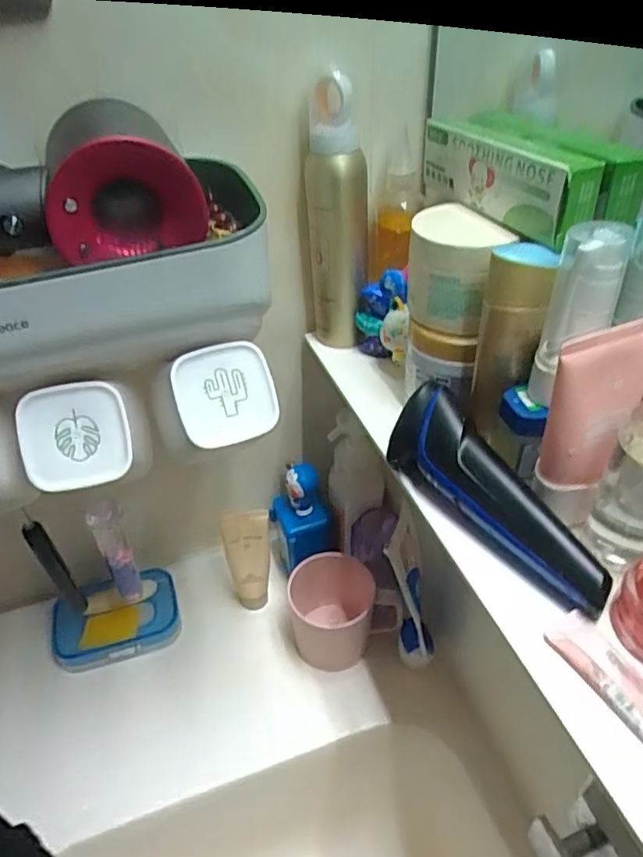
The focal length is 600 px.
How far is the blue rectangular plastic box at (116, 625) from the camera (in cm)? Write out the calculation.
Edge pixels: (50, 642), (177, 601)
True size ≈ 12.7 cm
Size in the image = sqrt((177 - 50)^2 + (642 - 601)^2) = 133 px
Distance = focal length * true size / size in the image = 600 * 12.7 / 133 = 57.3 cm
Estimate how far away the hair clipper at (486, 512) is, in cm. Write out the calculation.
Edge pixels: (401, 409), (603, 610)
True size ≈ 15.5 cm
Size in the image = sqrt((603 - 401)^2 + (610 - 409)^2) = 285 px
Distance = focal length * true size / size in the image = 600 * 15.5 / 285 = 32.6 cm
